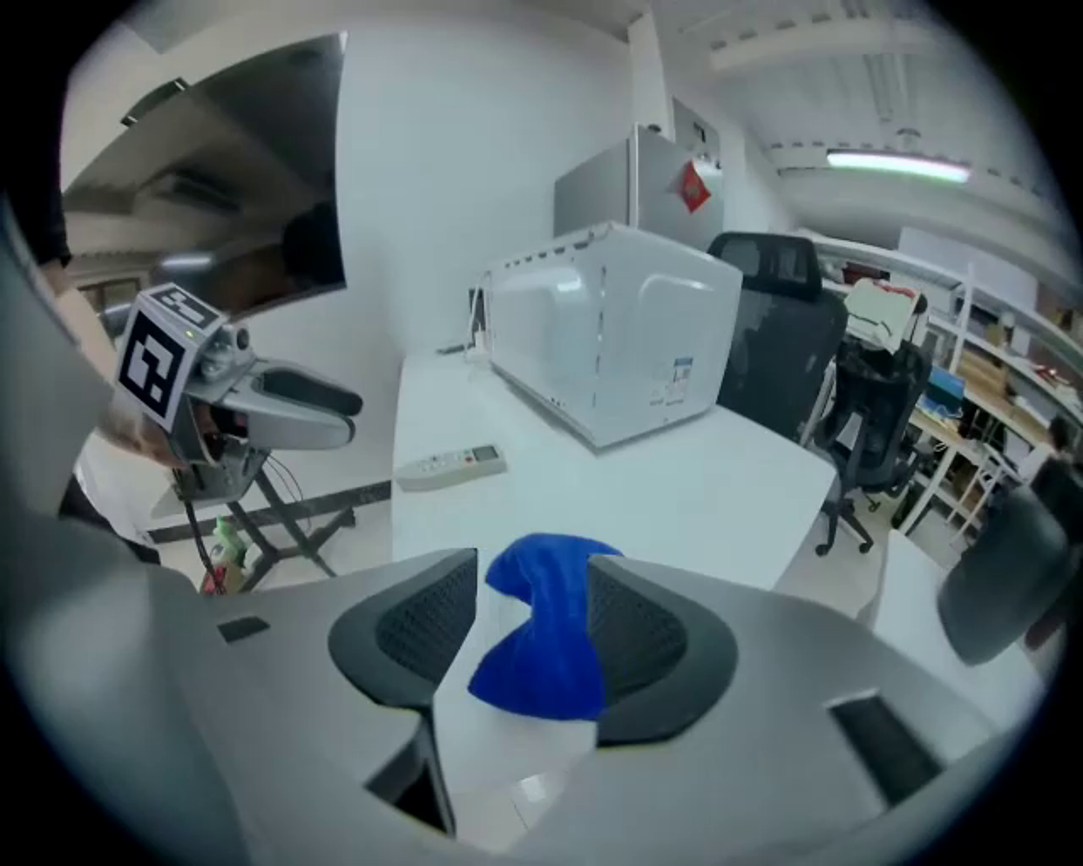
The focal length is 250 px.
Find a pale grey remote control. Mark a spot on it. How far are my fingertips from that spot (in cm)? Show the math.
Where the fingertips would meet: pixel (523, 547), depth ≈ 10.7 cm
Pale grey remote control: pixel (442, 471), depth ≈ 26.7 cm
Forward = object depth - fingertip depth = 26.7 - 10.7 = 16.0 cm
Right of the fingertips ≈ -9.9 cm
Down from the fingertips ≈ -0.6 cm
Distance = sqrt(forward^2 + right^2 + down^2) = sqrt(16.0^2 + (-9.9)^2 + (-0.6)^2) = 18.8 cm
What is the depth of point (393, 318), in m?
0.899
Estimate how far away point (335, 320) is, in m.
0.793
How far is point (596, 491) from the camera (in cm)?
27.2
